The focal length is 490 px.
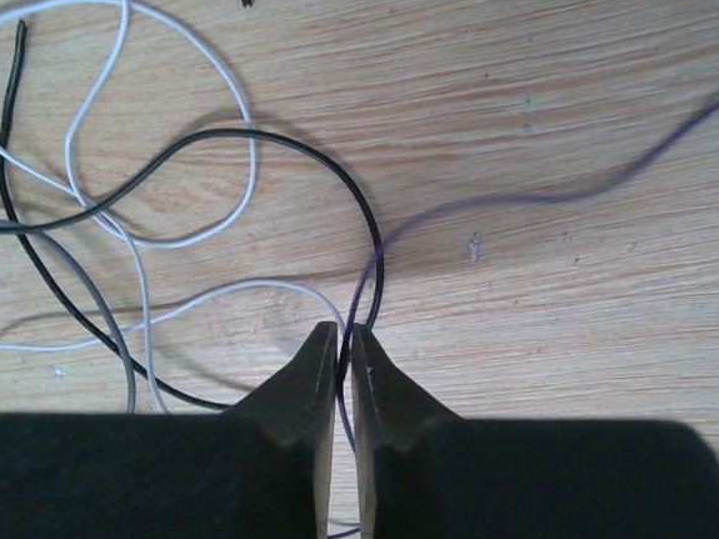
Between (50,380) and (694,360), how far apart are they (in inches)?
9.63

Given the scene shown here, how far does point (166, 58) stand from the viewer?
0.15 meters

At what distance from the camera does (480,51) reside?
0.456ft

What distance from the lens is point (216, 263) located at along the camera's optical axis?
6.82 inches

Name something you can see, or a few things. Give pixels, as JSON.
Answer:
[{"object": "white wire", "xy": [193, 34]}, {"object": "black wire", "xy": [268, 136]}, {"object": "thin purple strand", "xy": [518, 200]}]

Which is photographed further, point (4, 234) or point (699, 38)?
point (4, 234)

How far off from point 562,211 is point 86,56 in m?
0.16

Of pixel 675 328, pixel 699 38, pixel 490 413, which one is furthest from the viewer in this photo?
pixel 490 413

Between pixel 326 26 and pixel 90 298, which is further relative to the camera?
pixel 90 298

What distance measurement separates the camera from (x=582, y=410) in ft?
0.57

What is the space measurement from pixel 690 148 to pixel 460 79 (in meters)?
0.07

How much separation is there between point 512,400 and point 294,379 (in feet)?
0.36

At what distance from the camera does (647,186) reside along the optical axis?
146mm

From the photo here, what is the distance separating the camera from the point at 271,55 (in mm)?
147

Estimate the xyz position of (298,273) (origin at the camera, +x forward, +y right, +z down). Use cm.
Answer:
(17.0, -2.1, 0.1)

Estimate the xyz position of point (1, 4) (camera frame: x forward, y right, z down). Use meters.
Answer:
(0.152, -0.111, -0.082)

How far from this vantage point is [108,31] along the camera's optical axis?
0.15m

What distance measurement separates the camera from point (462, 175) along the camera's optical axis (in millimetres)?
152
